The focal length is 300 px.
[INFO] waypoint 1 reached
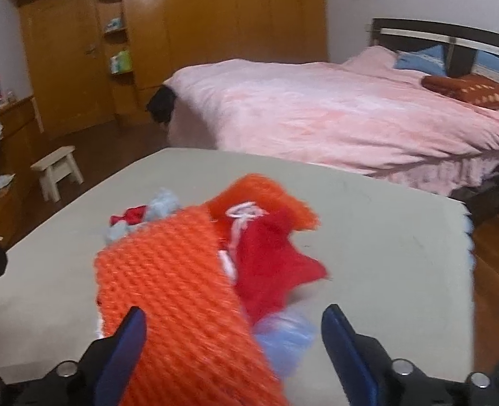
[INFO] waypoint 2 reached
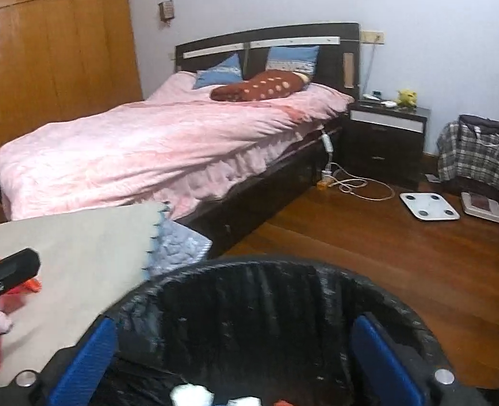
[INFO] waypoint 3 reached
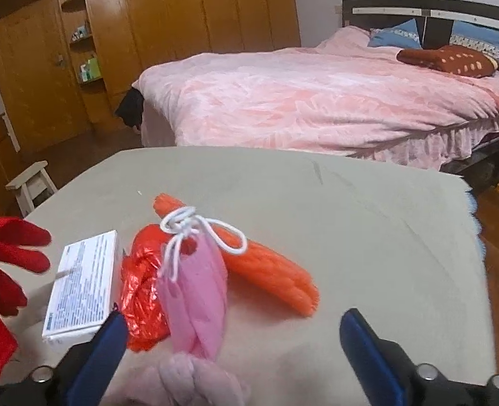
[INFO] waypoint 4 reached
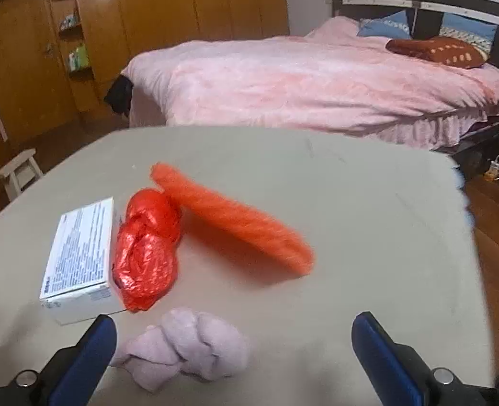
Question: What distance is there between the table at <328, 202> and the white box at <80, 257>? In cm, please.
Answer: ~20.9 centimeters

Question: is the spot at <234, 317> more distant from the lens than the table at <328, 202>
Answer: No

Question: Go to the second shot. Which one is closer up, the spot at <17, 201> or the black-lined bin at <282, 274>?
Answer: The black-lined bin at <282, 274>

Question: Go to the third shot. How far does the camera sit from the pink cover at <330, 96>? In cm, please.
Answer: ~65.1 centimeters

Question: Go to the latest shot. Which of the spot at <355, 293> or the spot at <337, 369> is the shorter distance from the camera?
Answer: The spot at <337, 369>

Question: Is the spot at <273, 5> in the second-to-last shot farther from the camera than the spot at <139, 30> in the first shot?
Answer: Yes

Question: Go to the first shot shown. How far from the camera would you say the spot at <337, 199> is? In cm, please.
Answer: ~38.7 centimeters

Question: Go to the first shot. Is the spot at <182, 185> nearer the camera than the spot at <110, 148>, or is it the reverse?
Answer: The spot at <182, 185>

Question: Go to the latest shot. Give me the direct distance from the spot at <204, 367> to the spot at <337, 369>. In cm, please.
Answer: ~7.0 centimeters

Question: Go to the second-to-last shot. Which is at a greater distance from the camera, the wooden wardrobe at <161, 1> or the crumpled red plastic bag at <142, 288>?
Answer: The wooden wardrobe

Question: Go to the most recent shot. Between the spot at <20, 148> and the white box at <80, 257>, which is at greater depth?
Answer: The spot at <20, 148>

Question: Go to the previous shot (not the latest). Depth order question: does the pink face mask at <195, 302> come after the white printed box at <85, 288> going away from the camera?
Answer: No

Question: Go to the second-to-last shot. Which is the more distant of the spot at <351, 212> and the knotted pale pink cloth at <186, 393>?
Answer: The spot at <351, 212>

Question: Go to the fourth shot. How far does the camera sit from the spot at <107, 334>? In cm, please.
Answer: ~9.3 centimeters

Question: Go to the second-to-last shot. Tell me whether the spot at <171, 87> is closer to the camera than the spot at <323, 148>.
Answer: No

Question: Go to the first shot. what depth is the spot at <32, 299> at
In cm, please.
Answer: ~25.0 centimeters

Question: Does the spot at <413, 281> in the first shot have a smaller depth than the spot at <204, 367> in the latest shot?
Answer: No

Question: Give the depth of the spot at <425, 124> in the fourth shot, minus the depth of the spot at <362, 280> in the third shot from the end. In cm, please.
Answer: 49.7 centimeters

